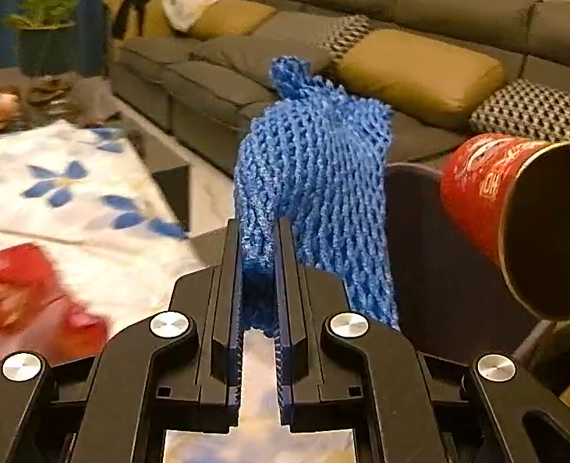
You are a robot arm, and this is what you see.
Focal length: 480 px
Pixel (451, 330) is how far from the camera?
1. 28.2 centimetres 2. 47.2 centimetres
2.
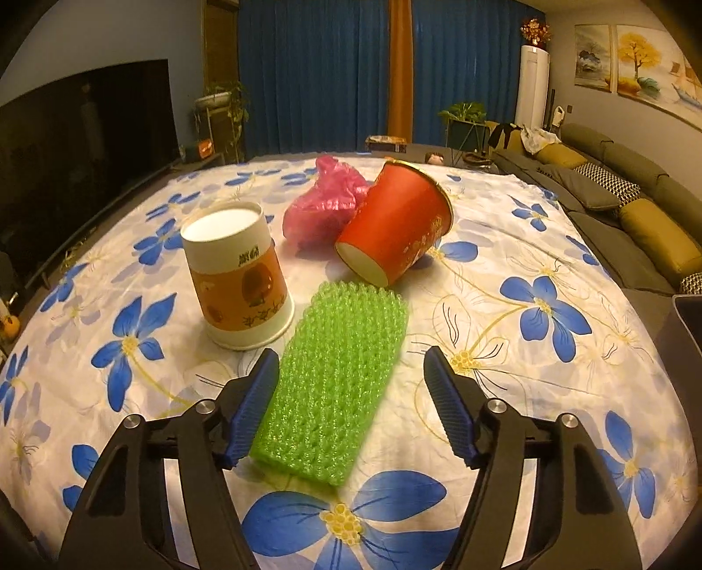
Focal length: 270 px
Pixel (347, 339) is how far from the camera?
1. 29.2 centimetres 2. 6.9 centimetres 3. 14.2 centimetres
3.
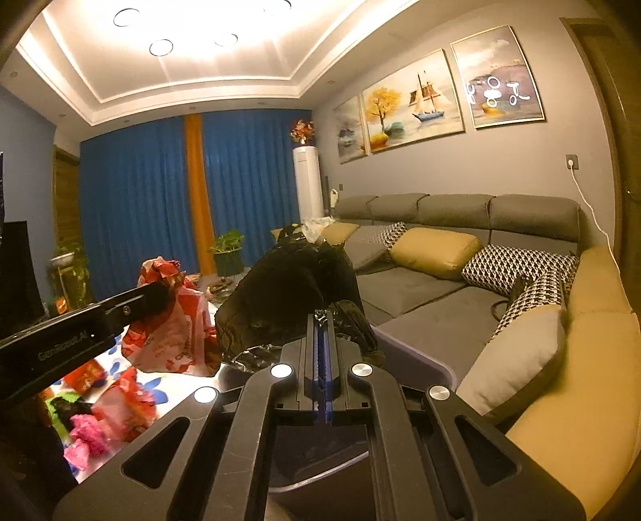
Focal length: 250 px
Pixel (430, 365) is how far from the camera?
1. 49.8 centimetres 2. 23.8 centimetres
2.
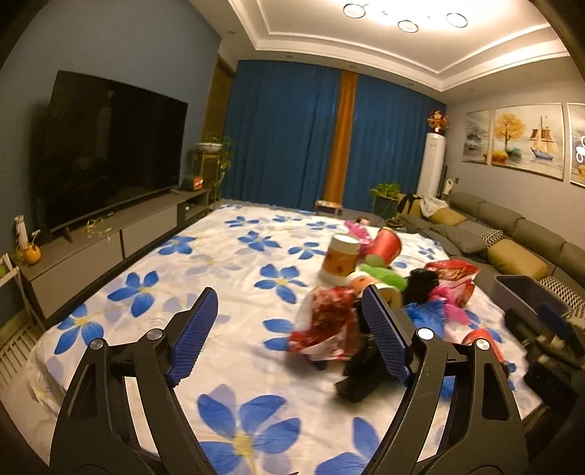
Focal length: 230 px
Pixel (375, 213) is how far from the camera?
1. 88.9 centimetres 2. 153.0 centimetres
2.
